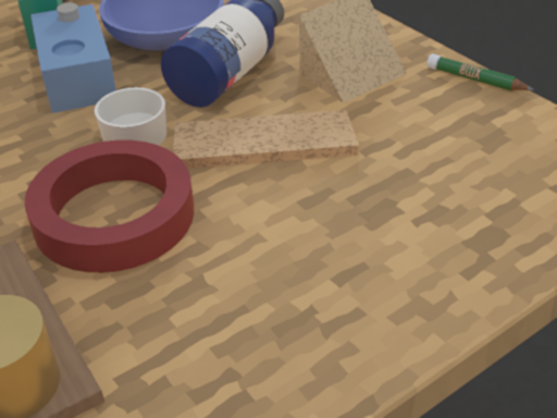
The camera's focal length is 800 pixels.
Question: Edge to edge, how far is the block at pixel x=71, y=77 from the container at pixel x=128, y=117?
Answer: 0.027 m

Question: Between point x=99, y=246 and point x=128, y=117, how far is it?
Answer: 0.164 m

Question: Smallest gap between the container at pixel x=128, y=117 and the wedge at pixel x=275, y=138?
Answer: 0.006 m

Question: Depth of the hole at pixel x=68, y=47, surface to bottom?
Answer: 0.005 m

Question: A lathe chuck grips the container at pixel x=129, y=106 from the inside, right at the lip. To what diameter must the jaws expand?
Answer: 0.048 m

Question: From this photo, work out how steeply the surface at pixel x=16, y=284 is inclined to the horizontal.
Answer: 0°

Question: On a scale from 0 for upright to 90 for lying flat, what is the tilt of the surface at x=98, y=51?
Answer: 90°

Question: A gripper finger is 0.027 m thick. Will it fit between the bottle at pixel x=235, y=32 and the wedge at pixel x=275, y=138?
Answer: No

